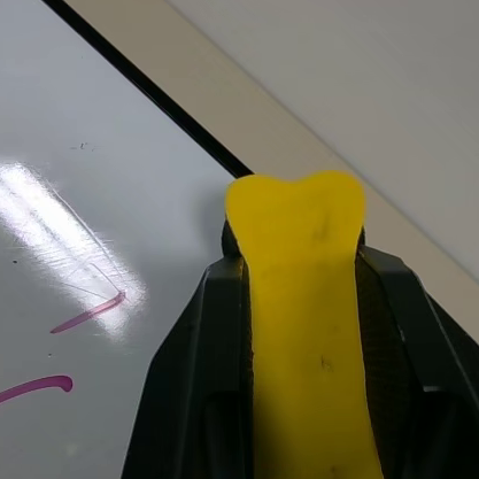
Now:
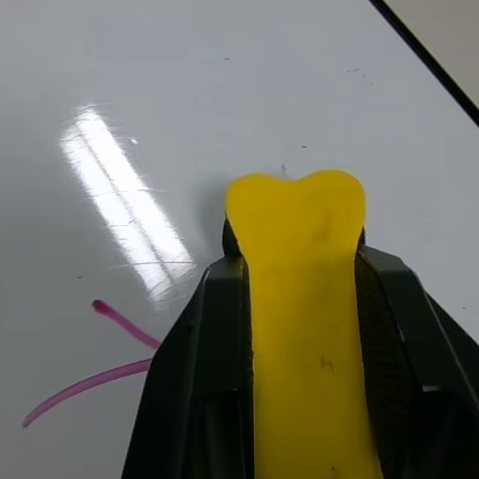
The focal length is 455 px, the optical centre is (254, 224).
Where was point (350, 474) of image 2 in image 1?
moved
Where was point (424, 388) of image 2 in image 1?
on the gripper
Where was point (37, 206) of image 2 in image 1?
out of view
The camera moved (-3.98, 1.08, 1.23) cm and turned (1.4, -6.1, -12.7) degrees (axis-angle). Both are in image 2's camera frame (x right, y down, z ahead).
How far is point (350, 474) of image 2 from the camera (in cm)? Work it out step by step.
Same point in image 1: it moved, so can't triangulate
Estimated depth ≈ 7.6 cm
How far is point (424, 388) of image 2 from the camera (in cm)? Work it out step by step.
Same point in image 1: it moves with the camera, so can't triangulate
Estimated depth ≈ 6.1 cm
